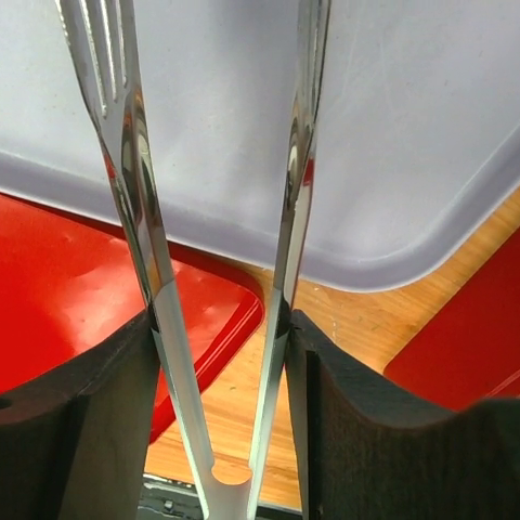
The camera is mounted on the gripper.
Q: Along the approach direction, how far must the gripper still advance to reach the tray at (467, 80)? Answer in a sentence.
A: The forward distance from the fingertips along the gripper's axis to the tray at (467, 80) is 0.063 m.
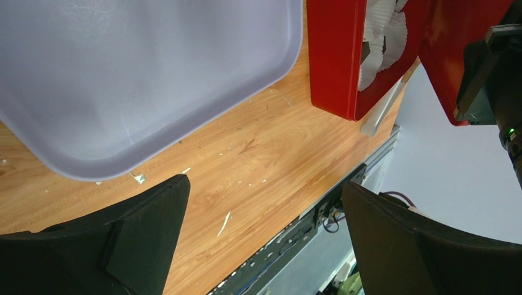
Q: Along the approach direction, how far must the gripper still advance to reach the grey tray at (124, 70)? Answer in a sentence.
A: The forward distance from the fingertips along the gripper's axis to the grey tray at (124, 70) is 0.057 m.
